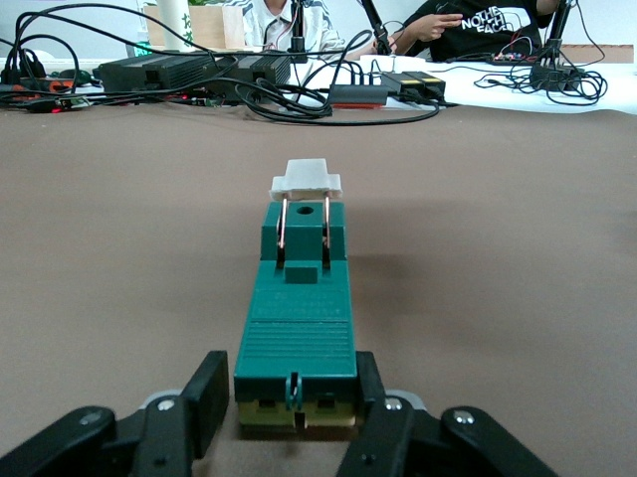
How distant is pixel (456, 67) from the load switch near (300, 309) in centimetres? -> Approximately 105.1 centimetres.
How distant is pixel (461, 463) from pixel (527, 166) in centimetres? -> Approximately 35.8 centimetres.
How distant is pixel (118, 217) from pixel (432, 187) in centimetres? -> Approximately 25.9 centimetres.
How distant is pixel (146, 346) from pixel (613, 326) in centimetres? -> Approximately 23.0 centimetres.
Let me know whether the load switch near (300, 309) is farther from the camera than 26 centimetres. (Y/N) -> N
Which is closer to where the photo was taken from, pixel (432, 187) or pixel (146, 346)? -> Pixel (146, 346), by the look of it.
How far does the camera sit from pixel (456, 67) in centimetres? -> I'd estimate 101.3 centimetres.
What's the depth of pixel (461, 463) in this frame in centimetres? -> The camera is 10.1 centimetres from pixel (461, 463).
